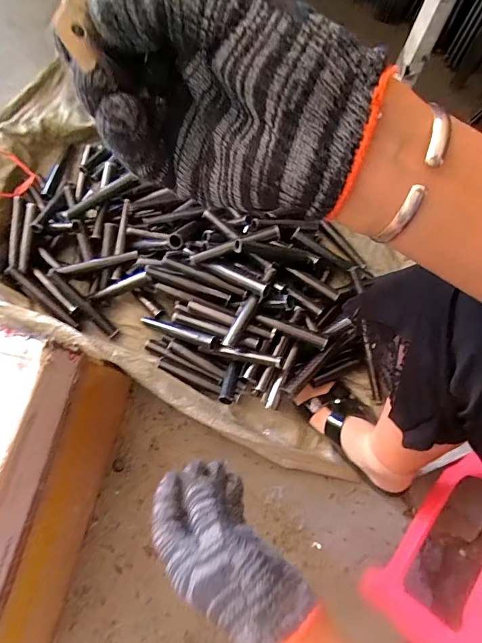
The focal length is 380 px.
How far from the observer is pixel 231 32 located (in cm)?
13.8

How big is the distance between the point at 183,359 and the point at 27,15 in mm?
978

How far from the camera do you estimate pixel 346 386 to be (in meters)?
0.655

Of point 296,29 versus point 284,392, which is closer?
point 296,29

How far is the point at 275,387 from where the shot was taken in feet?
2.022

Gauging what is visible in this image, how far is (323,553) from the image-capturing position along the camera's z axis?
0.603 meters

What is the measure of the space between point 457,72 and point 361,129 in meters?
1.016

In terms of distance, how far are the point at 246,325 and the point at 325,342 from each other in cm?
12.9

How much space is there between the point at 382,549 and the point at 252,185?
640mm

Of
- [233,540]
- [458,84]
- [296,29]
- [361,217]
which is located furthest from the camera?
[458,84]

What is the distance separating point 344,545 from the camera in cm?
60.6

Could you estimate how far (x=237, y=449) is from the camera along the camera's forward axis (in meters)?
0.644

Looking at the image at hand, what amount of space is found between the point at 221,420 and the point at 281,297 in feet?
0.718

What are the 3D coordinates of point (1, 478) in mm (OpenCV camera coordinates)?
(-225, 148, 357)

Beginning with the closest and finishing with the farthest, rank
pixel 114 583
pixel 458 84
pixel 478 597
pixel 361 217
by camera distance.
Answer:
pixel 361 217, pixel 478 597, pixel 114 583, pixel 458 84

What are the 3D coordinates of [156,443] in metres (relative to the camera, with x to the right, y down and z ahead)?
(-0.143, 0.208, 0.645)

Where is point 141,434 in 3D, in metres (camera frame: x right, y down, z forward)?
(-0.170, 0.192, 0.646)

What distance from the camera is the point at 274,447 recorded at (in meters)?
0.606

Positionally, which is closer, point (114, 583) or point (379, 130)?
point (379, 130)

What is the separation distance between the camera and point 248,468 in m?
0.634

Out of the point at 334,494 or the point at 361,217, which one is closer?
the point at 361,217

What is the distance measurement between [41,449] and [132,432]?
0.762 feet

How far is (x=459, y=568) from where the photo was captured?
1.940ft
